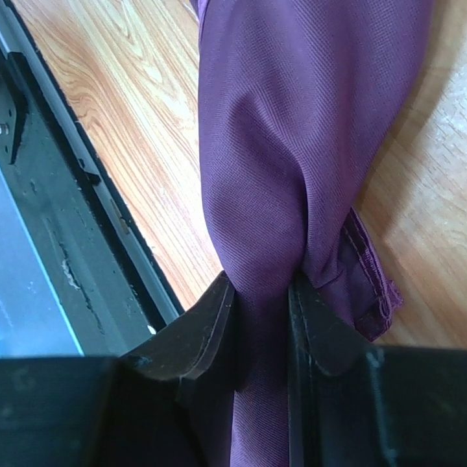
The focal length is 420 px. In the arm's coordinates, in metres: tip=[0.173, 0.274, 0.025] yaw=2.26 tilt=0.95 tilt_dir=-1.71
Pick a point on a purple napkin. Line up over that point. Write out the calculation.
Purple napkin: pixel (311, 62)
Going straight down, the gripper lands at: (290, 268)
Gap right in the image ~ 0.027 m
Gap up in the image ~ 0.069 m
Image right, in the arm's axes = (cos(yaw), sin(yaw)) = (cos(2.26), sin(2.26)) = (-0.636, 0.772)
Image up, in the arm's axes = (-sin(yaw), cos(yaw)) = (-0.772, -0.636)
Move = gap right * image right + gap up * image up = 0.027 * (-0.636, 0.772) + 0.069 * (-0.772, -0.636) = (-0.070, -0.023) m
Target = tip + move = (0.173, 0.274) + (-0.070, -0.023) = (0.103, 0.251) m
Length of the move = sqrt((-0.070)**2 + (-0.023)**2) = 0.074 m
Lined up before moving (within 0.02 m)? 0.074 >= 0.02, so no
